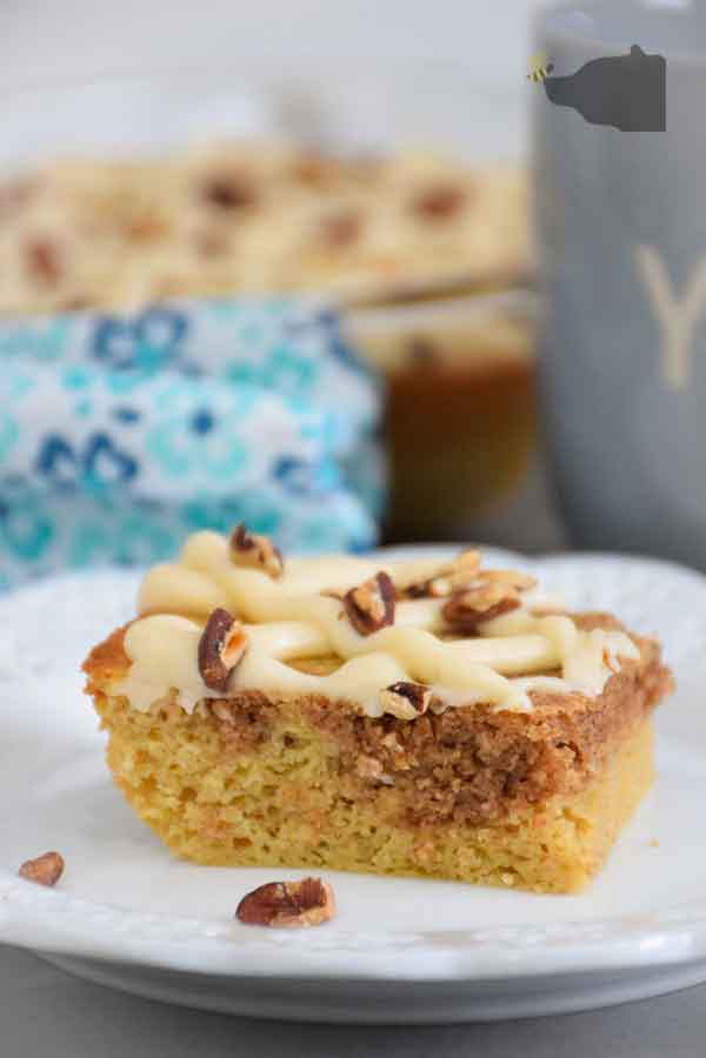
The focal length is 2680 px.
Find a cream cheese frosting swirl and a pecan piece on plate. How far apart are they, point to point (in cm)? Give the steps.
Cream cheese frosting swirl: pixel (331, 634), depth ≈ 35.2 cm
Pecan piece on plate: pixel (287, 904), depth ≈ 32.9 cm
Offset across the image ≈ 3.3 cm
Depth offset = 35.2 - 32.9 = 2.3 cm
Total distance = √(offset across the image² + depth offset²) = √(3.3² + 2.3²) = 4.0 cm
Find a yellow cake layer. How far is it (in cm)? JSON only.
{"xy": [341, 807], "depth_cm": 35.5}
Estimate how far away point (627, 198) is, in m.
0.424
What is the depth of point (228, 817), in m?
0.357
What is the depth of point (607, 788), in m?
0.351
